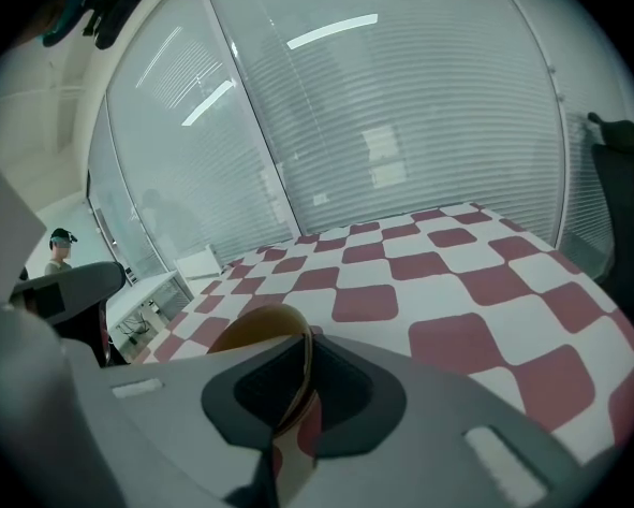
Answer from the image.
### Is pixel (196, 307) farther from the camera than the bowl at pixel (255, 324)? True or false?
true

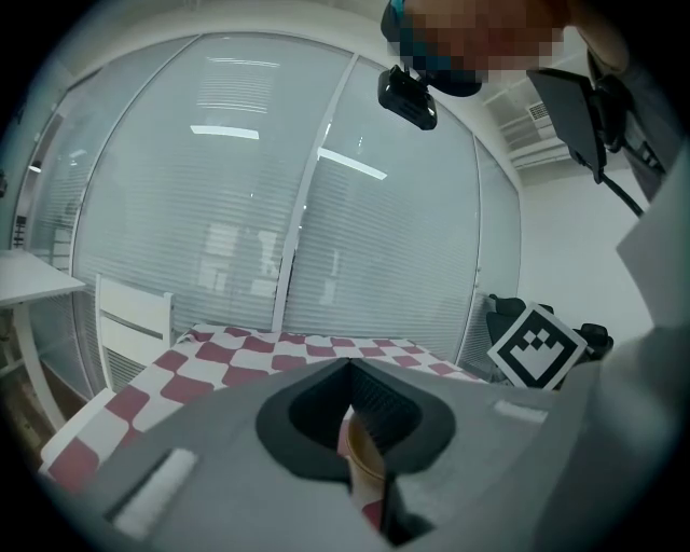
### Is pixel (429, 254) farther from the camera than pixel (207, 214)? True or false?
true

